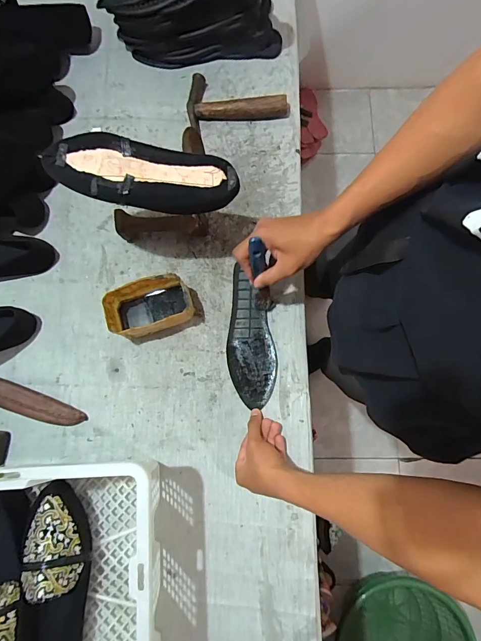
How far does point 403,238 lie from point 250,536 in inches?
18.01

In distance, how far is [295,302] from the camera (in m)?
0.580

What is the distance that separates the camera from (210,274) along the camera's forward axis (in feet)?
1.973

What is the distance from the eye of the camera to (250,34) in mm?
627

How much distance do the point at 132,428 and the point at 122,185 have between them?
1.181 ft

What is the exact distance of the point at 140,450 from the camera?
0.549 metres

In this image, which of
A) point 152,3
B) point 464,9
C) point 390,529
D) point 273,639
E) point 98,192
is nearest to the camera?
point 390,529

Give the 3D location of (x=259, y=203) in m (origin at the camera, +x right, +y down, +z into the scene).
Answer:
(0.033, -0.207, 0.621)

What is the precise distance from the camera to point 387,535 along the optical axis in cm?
30.4

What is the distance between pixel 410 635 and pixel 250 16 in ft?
5.654

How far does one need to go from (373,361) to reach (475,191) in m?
0.202

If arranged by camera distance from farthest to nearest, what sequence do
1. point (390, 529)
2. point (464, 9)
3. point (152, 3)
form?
point (464, 9) → point (152, 3) → point (390, 529)

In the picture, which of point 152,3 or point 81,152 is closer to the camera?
point 81,152

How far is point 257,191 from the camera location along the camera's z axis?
24.60 inches

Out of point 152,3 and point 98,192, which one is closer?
point 98,192

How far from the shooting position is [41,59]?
1.934 feet

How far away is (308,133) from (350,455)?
4.125 feet

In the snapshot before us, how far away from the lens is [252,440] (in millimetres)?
502

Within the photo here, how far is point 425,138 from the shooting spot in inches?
13.72

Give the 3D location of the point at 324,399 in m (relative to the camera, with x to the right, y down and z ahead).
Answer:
(0.303, 0.283, 1.268)

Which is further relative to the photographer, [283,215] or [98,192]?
[283,215]

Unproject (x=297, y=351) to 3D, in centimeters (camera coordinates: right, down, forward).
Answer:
(9.2, 5.0, 56.7)

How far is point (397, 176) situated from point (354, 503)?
1.124 ft
